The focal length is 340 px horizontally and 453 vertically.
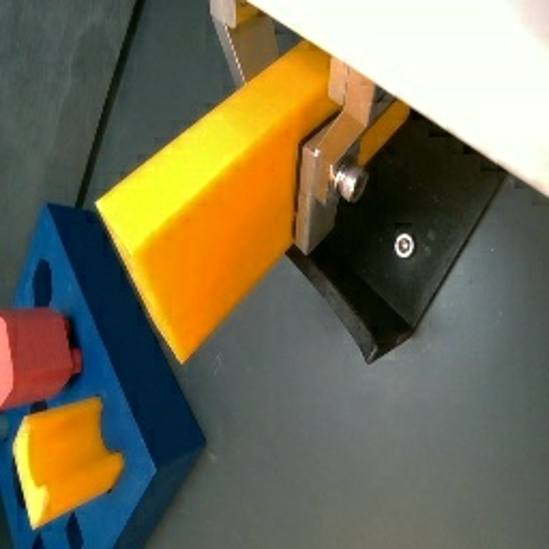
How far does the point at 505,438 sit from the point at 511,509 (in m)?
0.02

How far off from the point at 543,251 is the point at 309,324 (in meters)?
0.12

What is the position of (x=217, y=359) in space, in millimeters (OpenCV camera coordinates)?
(-39, 48, 260)

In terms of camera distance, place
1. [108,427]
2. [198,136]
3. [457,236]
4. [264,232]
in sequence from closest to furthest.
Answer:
[198,136]
[264,232]
[457,236]
[108,427]

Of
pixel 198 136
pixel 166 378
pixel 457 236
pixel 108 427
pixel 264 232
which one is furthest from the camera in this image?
pixel 166 378

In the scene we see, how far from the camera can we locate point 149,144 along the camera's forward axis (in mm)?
312

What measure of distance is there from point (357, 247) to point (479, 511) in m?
0.12

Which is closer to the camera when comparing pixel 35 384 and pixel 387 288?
pixel 387 288

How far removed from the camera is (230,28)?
12.3cm

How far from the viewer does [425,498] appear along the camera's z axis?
0.584 feet

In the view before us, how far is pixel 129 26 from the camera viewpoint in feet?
1.07

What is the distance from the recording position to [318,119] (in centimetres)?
12.3

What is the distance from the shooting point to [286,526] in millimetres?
223

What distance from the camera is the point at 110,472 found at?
0.777 feet

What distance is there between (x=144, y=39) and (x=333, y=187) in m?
0.28

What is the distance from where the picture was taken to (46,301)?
1.098 ft

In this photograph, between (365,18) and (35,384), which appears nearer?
(365,18)

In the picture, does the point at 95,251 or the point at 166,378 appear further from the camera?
the point at 95,251

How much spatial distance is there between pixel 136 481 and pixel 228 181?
20.1 cm

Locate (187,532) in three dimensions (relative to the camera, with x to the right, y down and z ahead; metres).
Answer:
(-0.066, 0.158, 0.273)

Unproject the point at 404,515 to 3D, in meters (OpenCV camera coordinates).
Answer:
(0.075, 0.099, 0.184)

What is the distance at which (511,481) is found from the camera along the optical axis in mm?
158

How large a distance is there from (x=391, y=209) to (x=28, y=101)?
351 mm
